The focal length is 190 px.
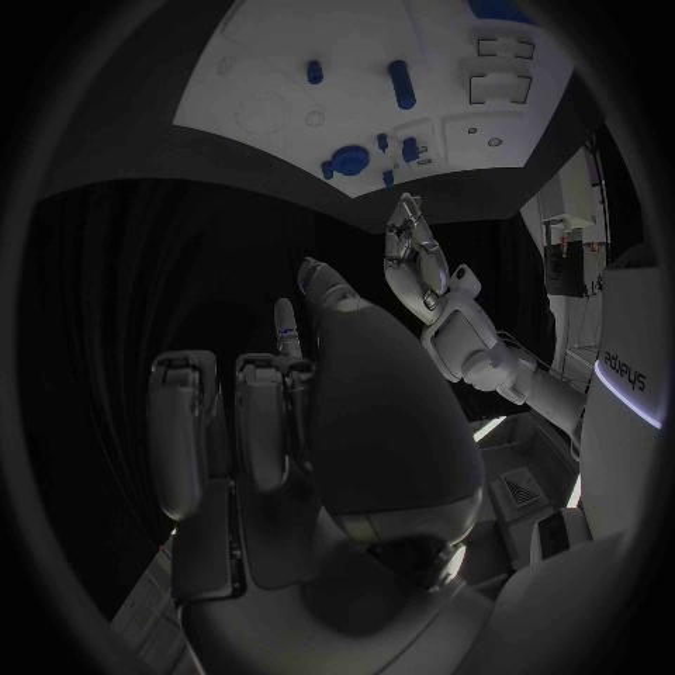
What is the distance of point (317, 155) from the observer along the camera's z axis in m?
0.245

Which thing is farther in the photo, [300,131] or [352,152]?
[352,152]

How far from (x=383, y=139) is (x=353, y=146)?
4.7 centimetres

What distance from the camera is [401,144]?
8.34 inches

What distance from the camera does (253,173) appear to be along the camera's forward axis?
0.262 m

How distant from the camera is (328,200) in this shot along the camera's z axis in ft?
1.428

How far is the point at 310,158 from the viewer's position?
0.250m

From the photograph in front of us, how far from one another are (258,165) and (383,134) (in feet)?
0.647

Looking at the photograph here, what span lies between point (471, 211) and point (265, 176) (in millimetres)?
634

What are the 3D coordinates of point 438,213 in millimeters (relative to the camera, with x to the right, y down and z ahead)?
(359, -341, 536)

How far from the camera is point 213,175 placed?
0.227 meters

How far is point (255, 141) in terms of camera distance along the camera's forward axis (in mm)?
186

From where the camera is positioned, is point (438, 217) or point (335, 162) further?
point (438, 217)

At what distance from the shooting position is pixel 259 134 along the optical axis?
0.575 feet

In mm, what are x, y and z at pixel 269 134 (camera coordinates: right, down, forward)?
(-83, -209, 180)

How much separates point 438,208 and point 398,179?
26.1 centimetres

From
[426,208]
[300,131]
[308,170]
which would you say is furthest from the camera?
[426,208]
